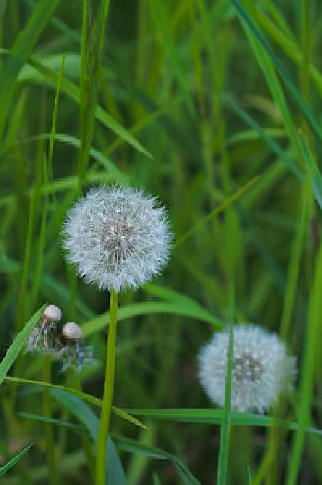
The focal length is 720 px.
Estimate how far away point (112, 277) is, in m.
0.265
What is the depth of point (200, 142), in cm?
41.2
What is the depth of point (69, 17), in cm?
38.5
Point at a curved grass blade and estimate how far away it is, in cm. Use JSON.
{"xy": [155, 309], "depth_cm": 32.7}
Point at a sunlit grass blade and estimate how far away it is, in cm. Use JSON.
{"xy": [296, 256], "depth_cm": 31.5}
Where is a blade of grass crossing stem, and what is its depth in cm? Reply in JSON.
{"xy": [46, 181], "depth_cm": 32.5}
